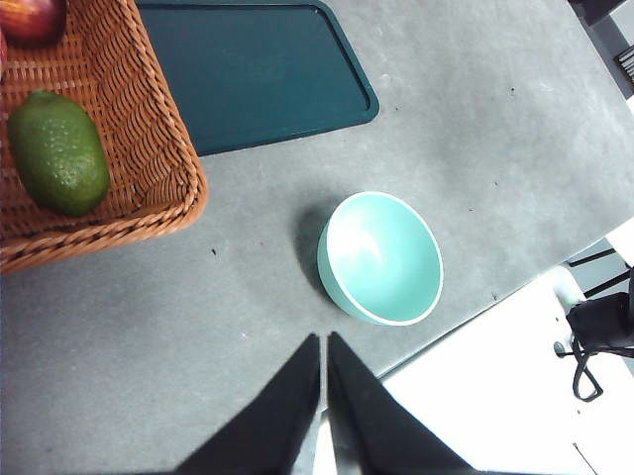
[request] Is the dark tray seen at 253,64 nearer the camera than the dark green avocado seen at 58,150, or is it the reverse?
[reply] dark green avocado
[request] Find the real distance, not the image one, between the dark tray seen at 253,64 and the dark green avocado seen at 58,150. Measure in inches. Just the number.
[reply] 9.4
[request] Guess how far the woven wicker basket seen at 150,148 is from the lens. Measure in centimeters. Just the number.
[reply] 33.4
